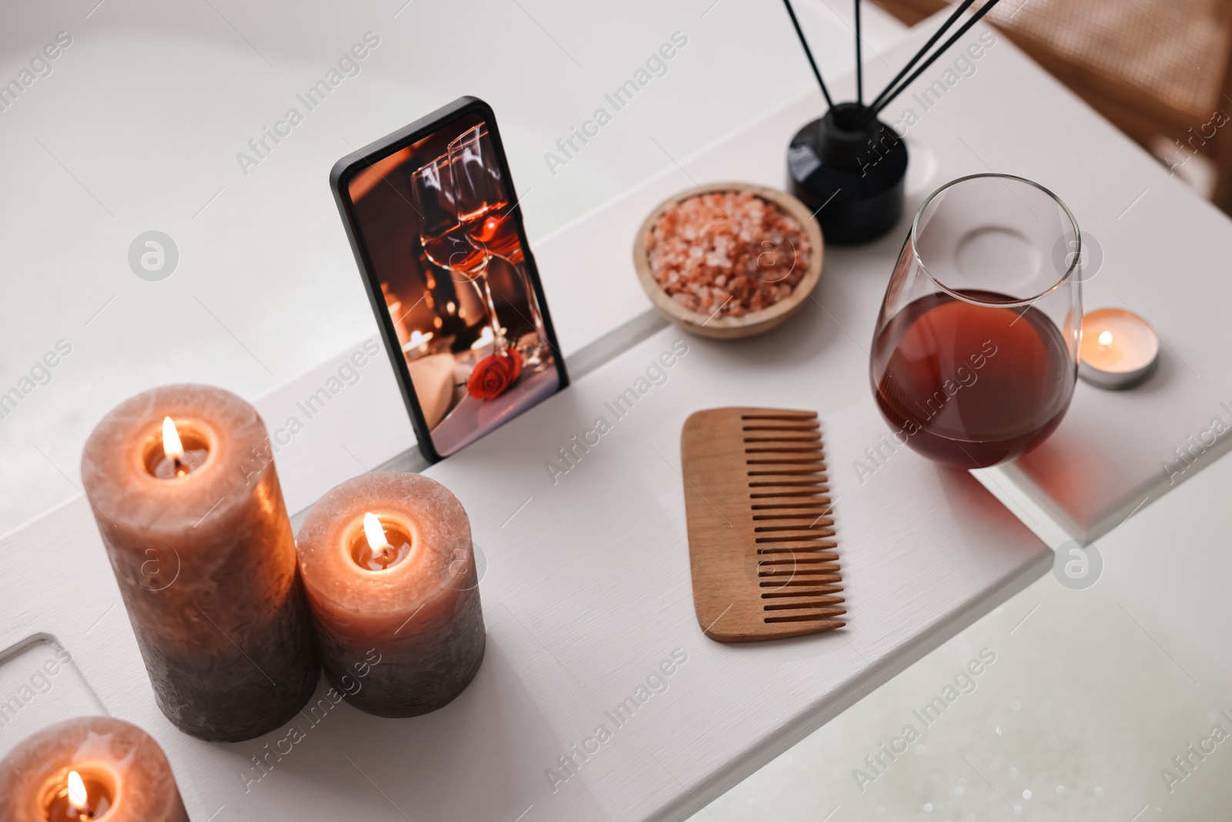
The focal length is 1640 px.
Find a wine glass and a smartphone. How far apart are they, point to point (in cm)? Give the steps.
Wine glass: at (981, 322), depth ≈ 67.3 cm
Smartphone: at (450, 275), depth ≈ 70.6 cm
Offset across the image ≈ 22.3 cm
Depth offset = 70.6 - 67.3 = 3.3 cm
Distance = √(offset across the image² + depth offset²) = √(22.3² + 3.3²) = 22.5 cm
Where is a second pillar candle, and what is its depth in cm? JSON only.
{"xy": [394, 593], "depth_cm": 60.4}
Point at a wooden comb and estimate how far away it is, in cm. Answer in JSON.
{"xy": [759, 524], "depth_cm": 70.8}
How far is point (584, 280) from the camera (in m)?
0.803
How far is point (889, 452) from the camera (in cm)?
73.5
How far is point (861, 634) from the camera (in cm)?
68.6
